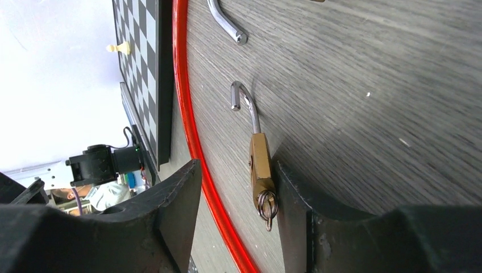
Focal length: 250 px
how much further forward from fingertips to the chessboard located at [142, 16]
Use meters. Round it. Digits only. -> 0.21
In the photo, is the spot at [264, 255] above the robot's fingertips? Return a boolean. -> false
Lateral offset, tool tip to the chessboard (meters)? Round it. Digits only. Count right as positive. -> -0.11
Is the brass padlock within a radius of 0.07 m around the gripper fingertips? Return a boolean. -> true
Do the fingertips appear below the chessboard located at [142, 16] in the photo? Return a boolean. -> true
